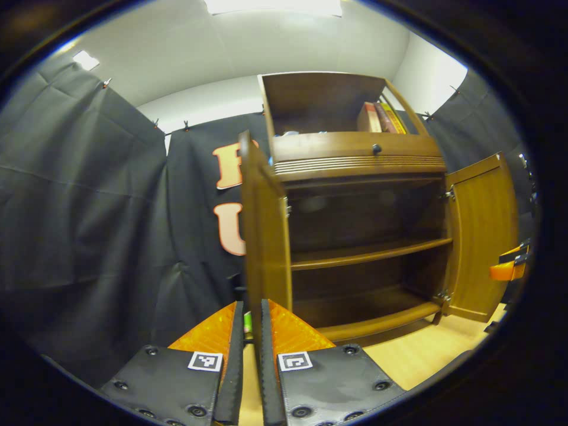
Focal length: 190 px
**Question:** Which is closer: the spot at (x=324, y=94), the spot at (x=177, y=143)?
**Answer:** The spot at (x=324, y=94).

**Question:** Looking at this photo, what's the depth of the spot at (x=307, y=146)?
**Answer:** 19.1in.

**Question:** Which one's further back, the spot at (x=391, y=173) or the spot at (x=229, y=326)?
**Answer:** The spot at (x=391, y=173).

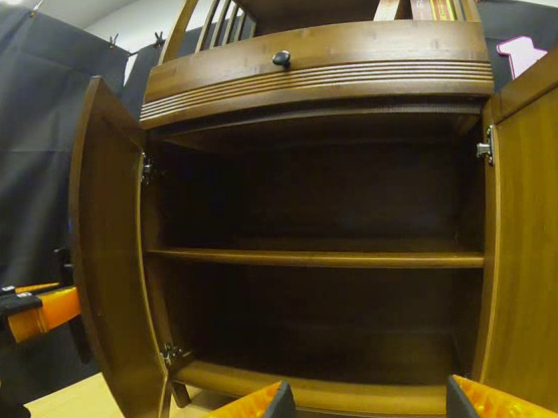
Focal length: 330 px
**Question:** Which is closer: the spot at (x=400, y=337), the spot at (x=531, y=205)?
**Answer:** The spot at (x=531, y=205).

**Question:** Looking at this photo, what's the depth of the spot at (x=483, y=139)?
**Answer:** 13.2in.

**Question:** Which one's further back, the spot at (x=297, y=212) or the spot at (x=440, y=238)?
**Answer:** The spot at (x=297, y=212).

